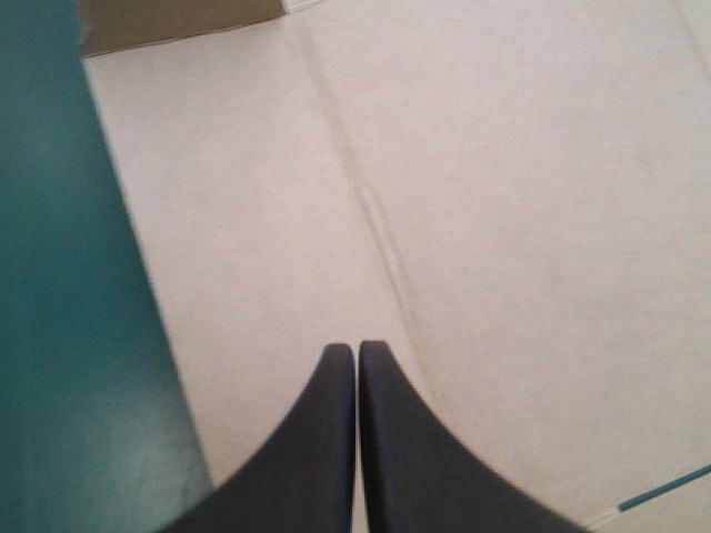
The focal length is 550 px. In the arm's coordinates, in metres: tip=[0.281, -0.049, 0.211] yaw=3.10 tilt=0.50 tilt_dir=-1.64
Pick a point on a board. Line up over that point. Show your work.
Board: at (500, 222)
Going straight down, the gripper lands at: (350, 345)
Gap right in the picture ≈ 0.075 m
Gap up in the picture ≈ 0.057 m
Picture right, in the arm's axes = (cos(yaw), sin(yaw)) = (cos(3.10), sin(3.10)) = (-0.999, 0.042)
Picture up, in the arm's axes = (-sin(yaw), cos(yaw)) = (-0.042, -0.999)
Move = gap right * picture right + gap up * picture up = 0.075 * (-0.999, 0.042) + 0.057 * (-0.042, -0.999) = (-0.077, -0.054) m
Target = tip + move = (0.281, -0.049) + (-0.077, -0.054) = (0.204, -0.103) m
Length of the move = sqrt((-0.077)^2 + (-0.054)^2) = 0.094 m
Lined up to begin with (within 0.02 m)? 0.094 >= 0.02, so no
